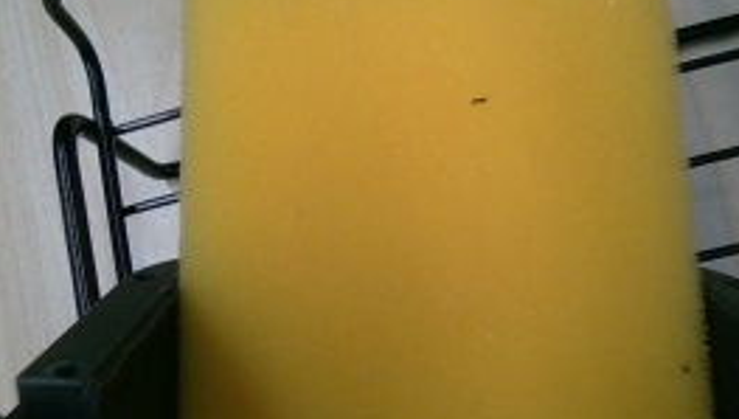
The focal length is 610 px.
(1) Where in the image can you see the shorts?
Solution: Not visible
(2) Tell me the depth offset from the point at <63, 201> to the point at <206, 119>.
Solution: Around -34mm
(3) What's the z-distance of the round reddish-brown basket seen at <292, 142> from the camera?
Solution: Not visible
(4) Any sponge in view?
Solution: Yes
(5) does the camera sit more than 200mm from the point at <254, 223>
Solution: No
